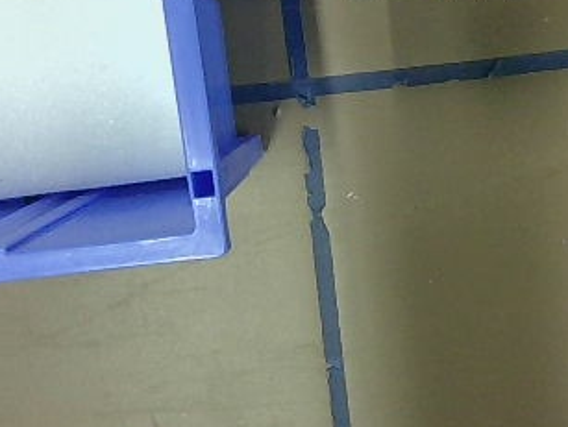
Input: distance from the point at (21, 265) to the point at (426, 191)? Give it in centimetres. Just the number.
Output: 21.8
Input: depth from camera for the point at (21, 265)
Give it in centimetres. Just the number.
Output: 34.5
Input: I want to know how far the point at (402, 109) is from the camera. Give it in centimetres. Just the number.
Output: 45.7
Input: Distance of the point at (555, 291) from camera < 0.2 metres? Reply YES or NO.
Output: NO
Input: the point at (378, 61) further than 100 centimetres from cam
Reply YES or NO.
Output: NO
